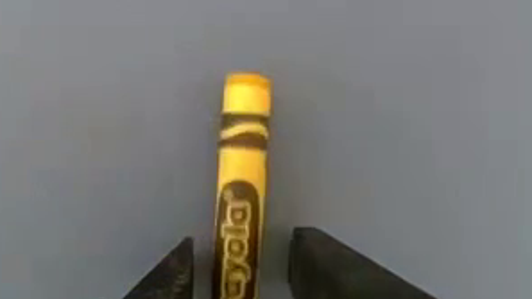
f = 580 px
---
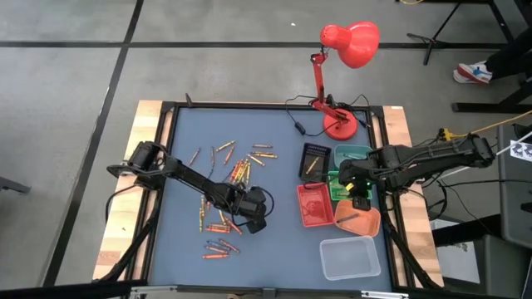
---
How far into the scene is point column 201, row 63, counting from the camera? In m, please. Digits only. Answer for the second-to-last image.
0.108

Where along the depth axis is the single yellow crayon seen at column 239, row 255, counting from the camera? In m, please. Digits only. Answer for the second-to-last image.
0.101

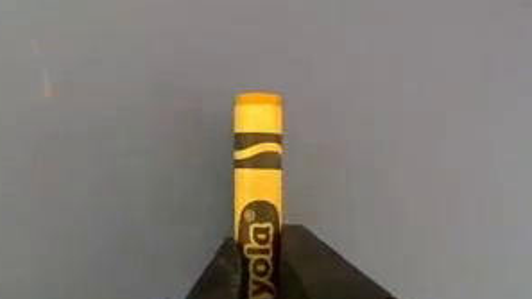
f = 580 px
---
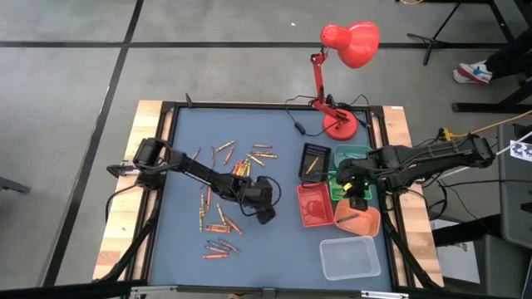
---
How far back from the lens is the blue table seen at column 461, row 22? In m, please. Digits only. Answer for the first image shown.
0.119

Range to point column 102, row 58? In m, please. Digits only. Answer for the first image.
0.104

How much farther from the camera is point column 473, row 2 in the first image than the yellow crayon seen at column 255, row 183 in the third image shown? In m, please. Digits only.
0.023

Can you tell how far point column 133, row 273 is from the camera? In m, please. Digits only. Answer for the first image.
0.102

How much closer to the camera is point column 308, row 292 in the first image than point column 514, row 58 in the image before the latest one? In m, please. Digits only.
0.048

